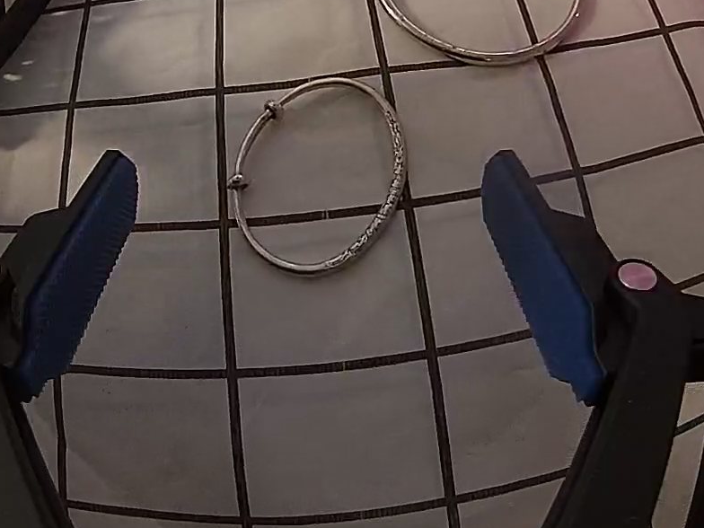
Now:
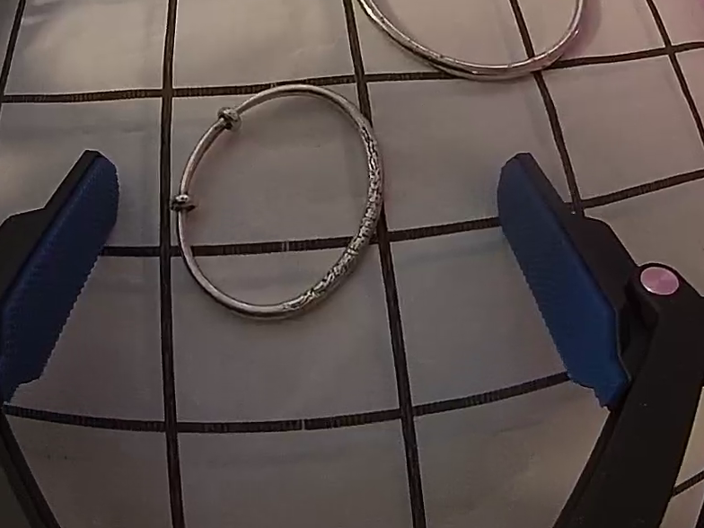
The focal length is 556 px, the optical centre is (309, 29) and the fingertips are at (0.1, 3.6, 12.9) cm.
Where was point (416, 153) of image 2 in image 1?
[434, 131]
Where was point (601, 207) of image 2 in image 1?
[599, 174]
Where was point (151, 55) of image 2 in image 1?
[203, 59]
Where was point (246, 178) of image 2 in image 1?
[290, 159]
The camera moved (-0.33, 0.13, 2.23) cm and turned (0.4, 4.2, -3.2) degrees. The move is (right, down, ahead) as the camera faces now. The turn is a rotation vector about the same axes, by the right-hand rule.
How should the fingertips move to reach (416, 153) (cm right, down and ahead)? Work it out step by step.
In image 1: (434, 131)
Lens distortion: small
Without the rotation = (434, 131) rotated by (-0.4, -4.2, 3.2) degrees = (386, 139)
Parallax in x = 386 - 416 = -30 px
Pixels from centre = 386 - 309 = 77 px
Depth = (focal length · move right - pixels from centre · move ahead) / parallax = (556 · (-0.33) - 77 · 2.23) / (-30) = (-183.48 - 171.71) / (-30) = -355.19 / (-30) = 11.8 cm
Right of the camera = (x - centre x) · depth / focal length = (416 - 309) · 11.8 / 556 = 2.3 cm
Down from the camera = (y - centre y) · depth / focal length = (153 - 29) · 11.8 / 556 = 2.6 cm
From the fingertips = (right, down, depth) - fingertips = (2.3, 2.6, 11.8) - (0.1, 3.6, 12.9) = (2.2, -1.0, -1.1) cm
Between the fingers? maybe
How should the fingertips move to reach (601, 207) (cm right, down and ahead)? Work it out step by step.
In image 1: (599, 174)
Lens distortion: noticeable, but triangulation still works here
Without the rotation = (599, 174) rotated by (-0.4, -4.2, 3.2) degrees = (541, 188)
Parallax in x = 541 - 601 = -60 px
Pixels from centre = 541 - 309 = 232 px
Depth = (focal length · move right - pixels from centre · move ahead) / parallax = (556 · (-0.33) - 232 · 2.23) / (-60) = (-183.48 - 517.36) / (-60) = -700.84 / (-60) = 11.7 cm
Right of the camera ≈ 7.1 cm
Down from the camera ≈ 4.4 cm
From the fingertips = (right, down, depth) - fingertips = (7.1, 4.4, 11.7) - (0.1, 3.6, 12.9) = (7.0, 0.8, -1.2) cm
Between the fingers? no
